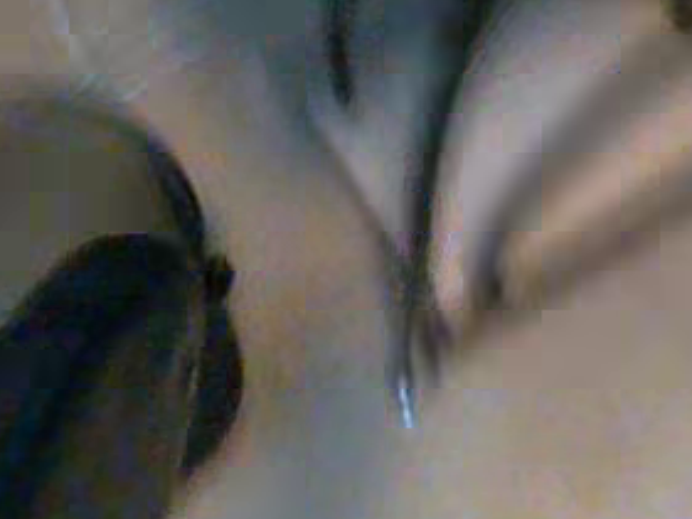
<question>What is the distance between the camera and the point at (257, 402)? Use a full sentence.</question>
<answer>The distance between the lens and the point at (257, 402) is 0.789 m.</answer>
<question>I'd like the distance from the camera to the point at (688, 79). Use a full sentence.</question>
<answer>In camera coordinates, the point at (688, 79) has a depth of 0.792 m.</answer>
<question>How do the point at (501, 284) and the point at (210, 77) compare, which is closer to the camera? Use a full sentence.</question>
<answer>Looking at the point at (501, 284) and the point at (210, 77), the camera sits closer to the point at (501, 284).</answer>
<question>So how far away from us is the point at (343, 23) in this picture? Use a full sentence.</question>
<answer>The distance from the camera to the point at (343, 23) is 0.752 m.</answer>
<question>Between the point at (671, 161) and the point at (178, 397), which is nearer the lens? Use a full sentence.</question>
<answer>In the depth comparison of the point at (178, 397) and the point at (671, 161), the closer one is the point at (178, 397).</answer>
